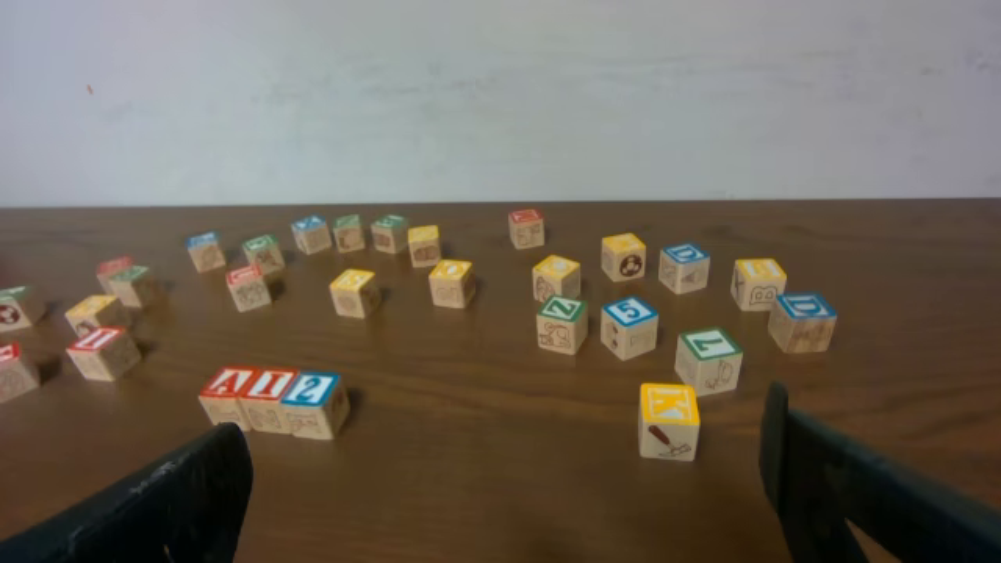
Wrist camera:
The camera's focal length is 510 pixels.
Could a parallel gripper set to 8.9 centimeters close around the cube at 631,318? Yes or no? Answer: Yes.
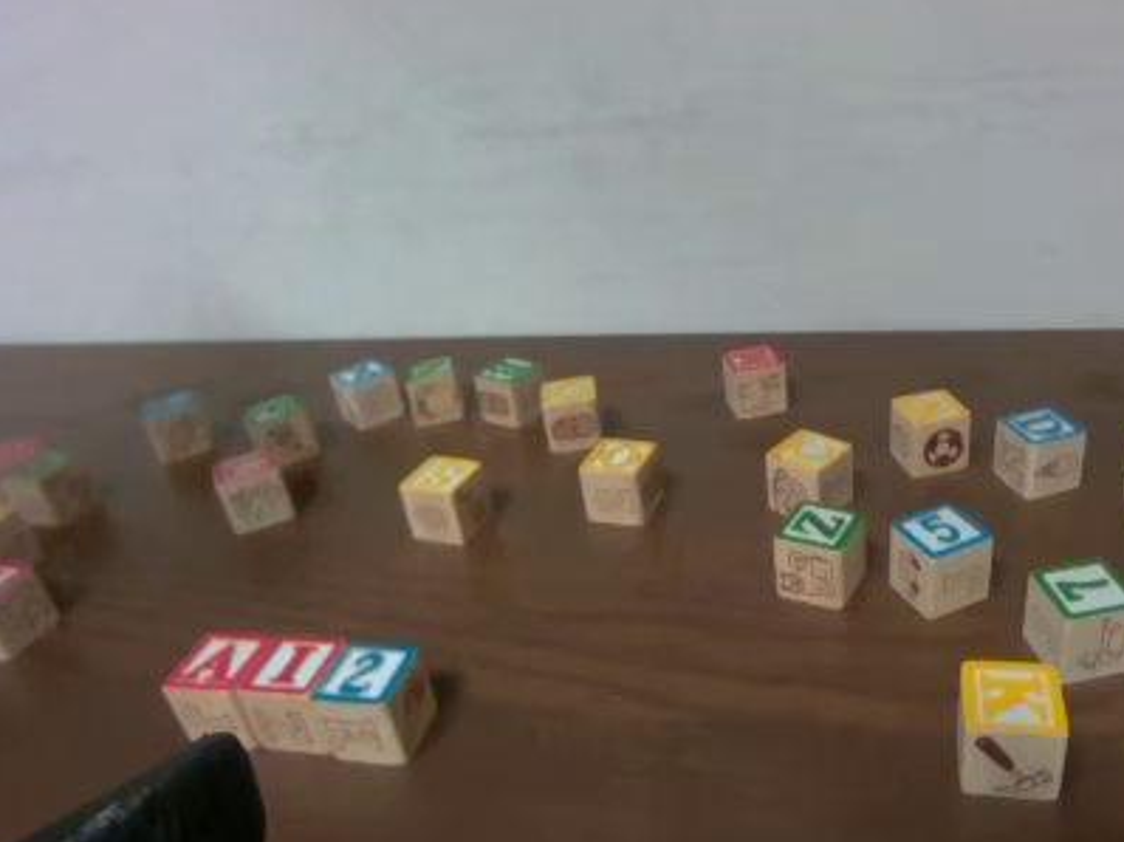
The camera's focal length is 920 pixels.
Could a parallel gripper set to 5.4 centimeters close around the block at 1009,704? Yes or no? Answer: Yes.
